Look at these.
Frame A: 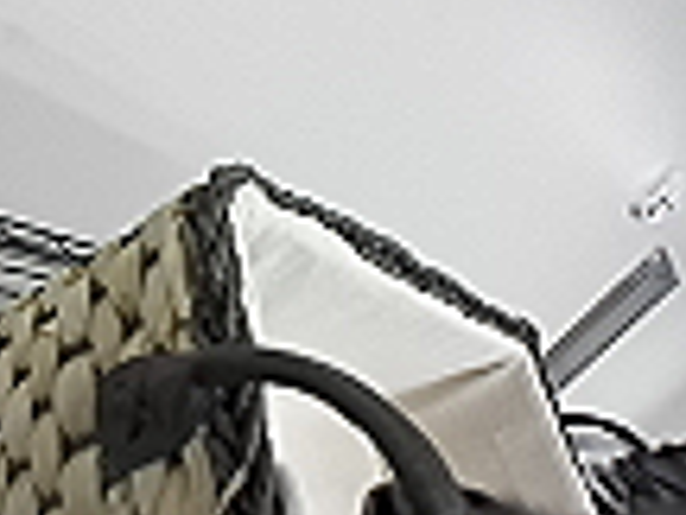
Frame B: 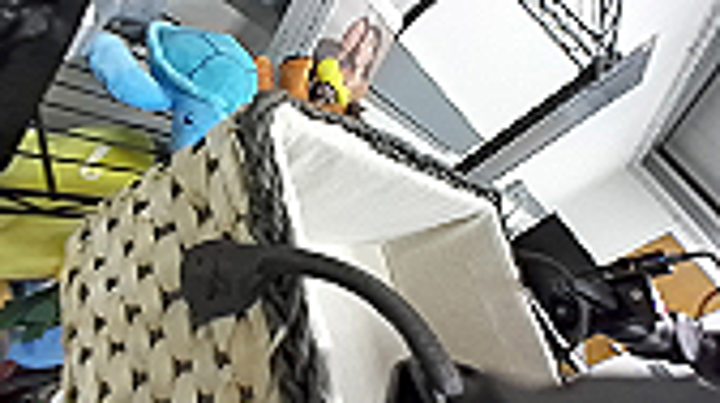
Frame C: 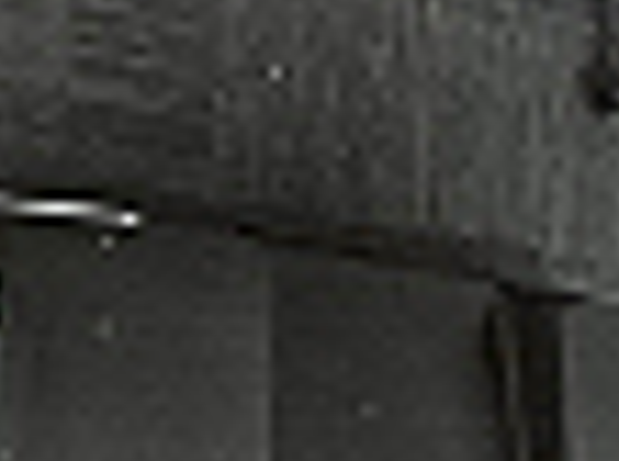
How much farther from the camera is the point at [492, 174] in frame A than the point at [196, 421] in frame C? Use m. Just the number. 0.447
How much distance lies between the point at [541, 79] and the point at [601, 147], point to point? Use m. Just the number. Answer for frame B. 1.645
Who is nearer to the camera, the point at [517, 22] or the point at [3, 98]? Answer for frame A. point at [3, 98]
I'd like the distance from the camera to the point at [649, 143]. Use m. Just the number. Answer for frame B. 2.867
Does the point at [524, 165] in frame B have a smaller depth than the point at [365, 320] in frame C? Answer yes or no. No
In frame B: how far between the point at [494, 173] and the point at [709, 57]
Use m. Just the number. 1.120
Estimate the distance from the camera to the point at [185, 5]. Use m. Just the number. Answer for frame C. 0.845
